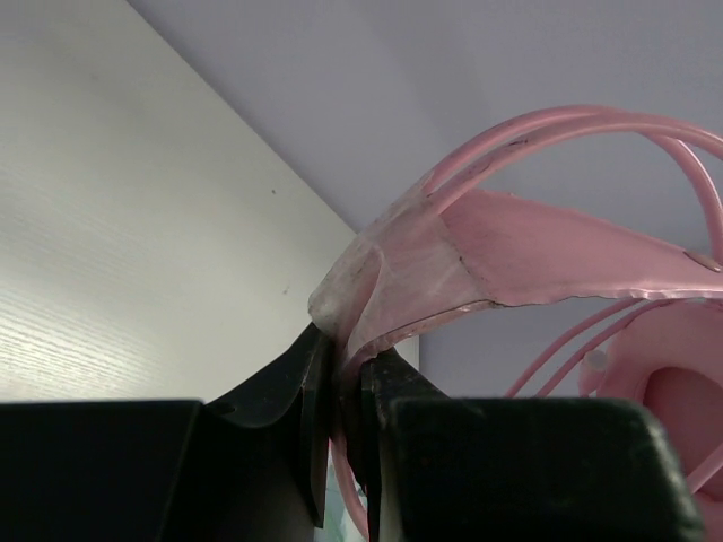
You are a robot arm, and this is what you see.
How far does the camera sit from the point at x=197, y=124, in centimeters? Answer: The distance from the camera to the point at x=197, y=124 comes out to 49.8 centimeters.
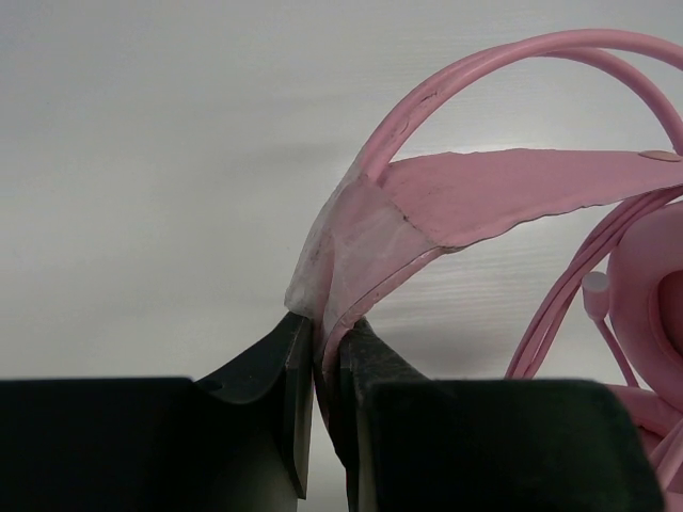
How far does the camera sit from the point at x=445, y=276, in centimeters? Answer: The distance from the camera to the point at x=445, y=276 comes out to 33.0 centimeters.
